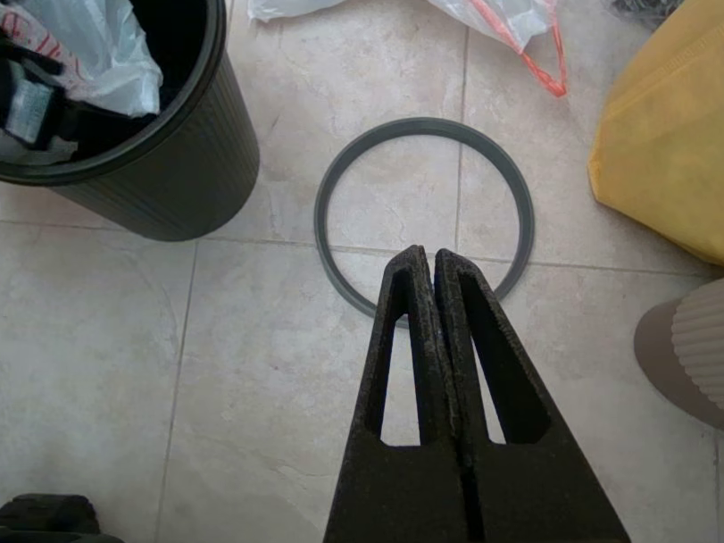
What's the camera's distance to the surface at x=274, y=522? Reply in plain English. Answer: The depth of the surface at x=274, y=522 is 61.6 cm.
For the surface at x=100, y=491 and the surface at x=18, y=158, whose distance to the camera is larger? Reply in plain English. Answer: Between the surface at x=100, y=491 and the surface at x=18, y=158, the object deeper in the scene is the surface at x=100, y=491.
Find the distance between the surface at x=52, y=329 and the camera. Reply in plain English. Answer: In camera coordinates, the surface at x=52, y=329 has a depth of 66.9 cm.
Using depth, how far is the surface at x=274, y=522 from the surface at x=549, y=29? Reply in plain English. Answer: The surface at x=274, y=522 and the surface at x=549, y=29 sit about 66.4 cm from each other.
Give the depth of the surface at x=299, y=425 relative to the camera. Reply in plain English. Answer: Relative to the camera, the surface at x=299, y=425 sits at a depth of 63.7 cm.
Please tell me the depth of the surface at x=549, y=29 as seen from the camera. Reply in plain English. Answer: The estimated depth of the surface at x=549, y=29 from the camera is 69.5 cm.
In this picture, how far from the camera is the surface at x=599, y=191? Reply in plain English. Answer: From where the picture was taken, the surface at x=599, y=191 is about 65.2 cm away.
